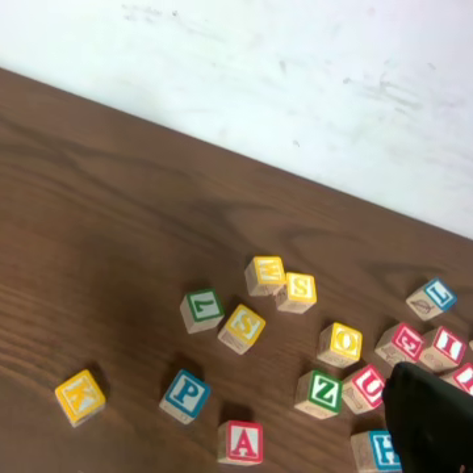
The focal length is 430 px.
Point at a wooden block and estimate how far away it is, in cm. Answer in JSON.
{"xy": [431, 300], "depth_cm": 44.8}
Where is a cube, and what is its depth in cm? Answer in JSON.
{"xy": [245, 326], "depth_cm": 39.6}
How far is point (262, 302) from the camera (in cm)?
44.5
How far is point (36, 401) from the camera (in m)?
0.358
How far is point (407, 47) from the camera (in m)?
0.392
